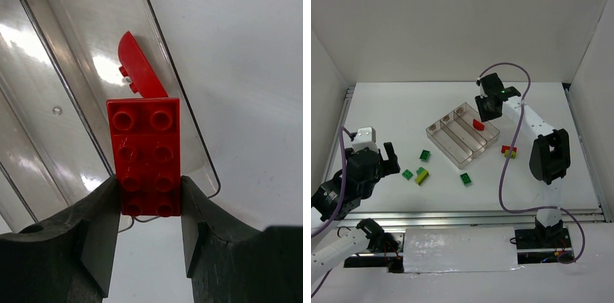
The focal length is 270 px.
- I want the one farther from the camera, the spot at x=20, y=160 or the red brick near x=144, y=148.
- The spot at x=20, y=160
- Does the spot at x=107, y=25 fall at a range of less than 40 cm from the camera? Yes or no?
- Yes
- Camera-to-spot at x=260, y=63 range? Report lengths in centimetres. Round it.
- ~24 cm
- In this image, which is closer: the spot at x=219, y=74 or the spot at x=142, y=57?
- The spot at x=142, y=57
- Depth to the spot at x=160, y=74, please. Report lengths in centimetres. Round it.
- ~25 cm
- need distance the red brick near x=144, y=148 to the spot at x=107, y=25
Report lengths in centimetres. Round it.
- ~16 cm
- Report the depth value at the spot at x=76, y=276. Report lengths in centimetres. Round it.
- ~7 cm
